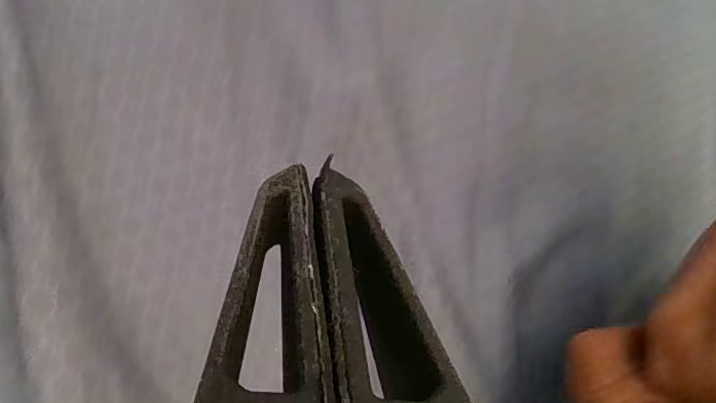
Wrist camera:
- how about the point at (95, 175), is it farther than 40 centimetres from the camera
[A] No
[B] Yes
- A
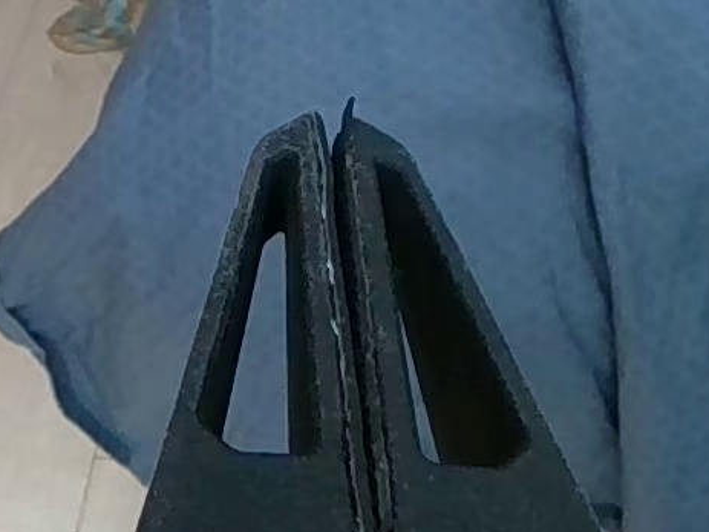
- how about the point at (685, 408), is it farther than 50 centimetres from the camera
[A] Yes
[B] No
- B
